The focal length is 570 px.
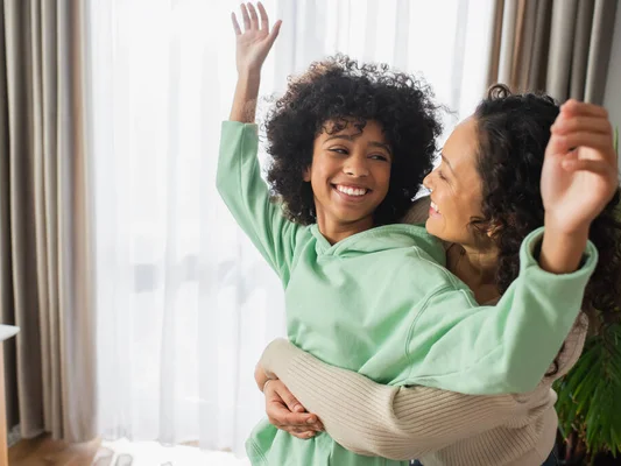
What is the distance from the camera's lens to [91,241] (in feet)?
7.86

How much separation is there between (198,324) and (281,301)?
383 mm

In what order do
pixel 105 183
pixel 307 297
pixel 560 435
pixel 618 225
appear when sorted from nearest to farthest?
pixel 618 225, pixel 307 297, pixel 560 435, pixel 105 183

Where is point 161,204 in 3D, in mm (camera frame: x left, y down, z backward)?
(637, -122, -2400)

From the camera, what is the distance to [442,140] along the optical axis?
2.02 meters

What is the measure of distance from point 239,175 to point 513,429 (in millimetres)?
722

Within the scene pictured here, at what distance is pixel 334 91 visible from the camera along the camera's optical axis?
1.10 metres

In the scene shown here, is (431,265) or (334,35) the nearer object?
(431,265)

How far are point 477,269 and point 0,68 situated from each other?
217 centimetres

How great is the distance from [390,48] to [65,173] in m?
1.39

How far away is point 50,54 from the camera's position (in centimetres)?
222

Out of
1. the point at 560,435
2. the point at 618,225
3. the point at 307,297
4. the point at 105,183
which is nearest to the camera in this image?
the point at 618,225

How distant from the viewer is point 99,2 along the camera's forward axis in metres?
2.26

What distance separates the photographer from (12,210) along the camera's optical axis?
2361 mm

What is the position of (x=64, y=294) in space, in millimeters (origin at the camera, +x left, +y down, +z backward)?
(1055, 262, -2399)

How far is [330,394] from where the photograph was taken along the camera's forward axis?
0.89m

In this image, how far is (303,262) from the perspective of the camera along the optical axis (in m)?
1.04

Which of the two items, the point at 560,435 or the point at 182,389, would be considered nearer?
the point at 560,435

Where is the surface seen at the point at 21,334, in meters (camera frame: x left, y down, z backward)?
(1.28, 0.45, -2.48)

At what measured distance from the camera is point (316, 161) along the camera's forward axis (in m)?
1.08

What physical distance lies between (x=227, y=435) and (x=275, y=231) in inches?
64.2

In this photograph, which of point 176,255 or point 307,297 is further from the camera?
point 176,255

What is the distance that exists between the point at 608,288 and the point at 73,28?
217 centimetres
